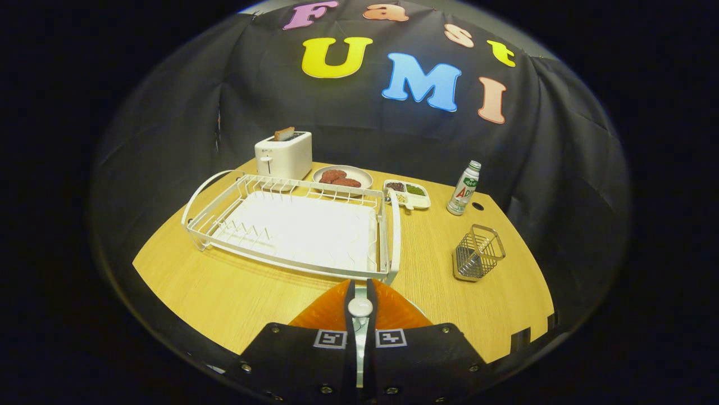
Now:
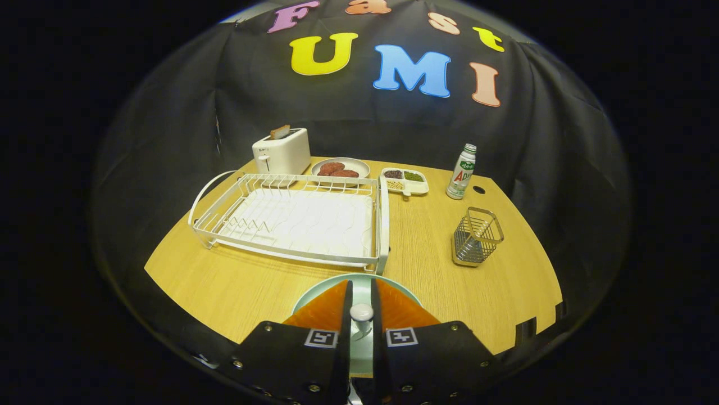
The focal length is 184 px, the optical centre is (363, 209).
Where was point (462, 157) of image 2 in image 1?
[466, 174]
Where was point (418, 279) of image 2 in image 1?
[421, 294]
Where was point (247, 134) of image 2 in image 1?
[248, 133]
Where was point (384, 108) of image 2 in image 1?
[390, 118]
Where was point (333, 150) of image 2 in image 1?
[335, 157]
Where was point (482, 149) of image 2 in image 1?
[485, 166]
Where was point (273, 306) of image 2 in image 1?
[272, 316]
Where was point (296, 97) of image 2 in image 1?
[304, 99]
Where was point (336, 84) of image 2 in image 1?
[344, 89]
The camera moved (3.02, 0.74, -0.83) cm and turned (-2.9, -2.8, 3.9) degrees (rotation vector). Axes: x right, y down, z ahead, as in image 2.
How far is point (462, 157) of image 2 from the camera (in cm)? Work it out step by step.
In image 1: (466, 174)
Lens distortion: too large to triangulate
Estimated depth ≈ 45.9 cm
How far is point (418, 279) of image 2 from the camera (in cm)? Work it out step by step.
In image 1: (421, 294)
Lens distortion: too large to triangulate
Estimated depth ≈ 29.7 cm
